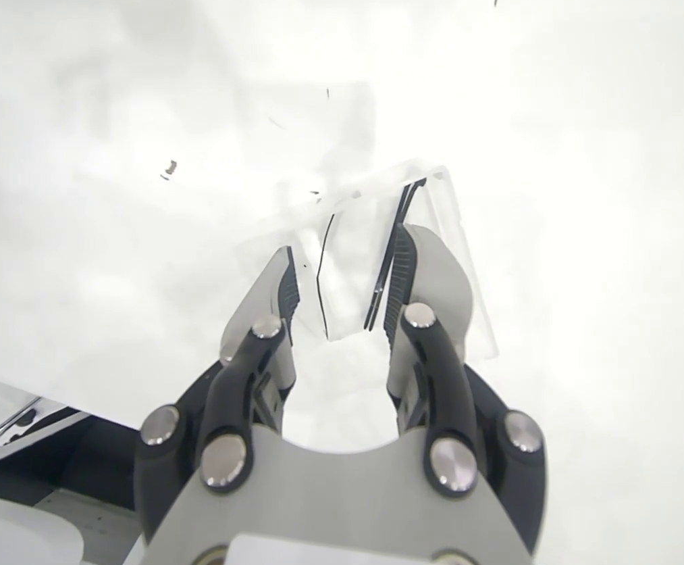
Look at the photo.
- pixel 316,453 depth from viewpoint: 6.7 centimetres
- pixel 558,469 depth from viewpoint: 23.7 centimetres
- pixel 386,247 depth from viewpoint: 16.3 centimetres
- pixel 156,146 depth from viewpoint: 14.4 centimetres
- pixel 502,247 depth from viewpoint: 16.1 centimetres
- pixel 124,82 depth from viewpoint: 13.2 centimetres
